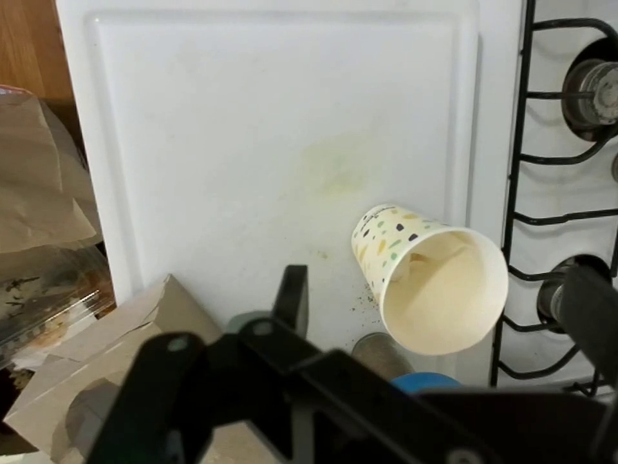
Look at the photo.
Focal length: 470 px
Guess how far the spot at pixel (239, 129) is from the lens.
Options: 72 cm | 34 cm
Answer:
34 cm
depth check: the spot at pixel (538, 277) beyond the spot at pixel (28, 334)?
Options: Yes | No
Answer:
No
Which one's nearer, the spot at pixel (541, 428) or the spot at pixel (300, 171)?
Options: the spot at pixel (541, 428) | the spot at pixel (300, 171)
Answer:
the spot at pixel (541, 428)
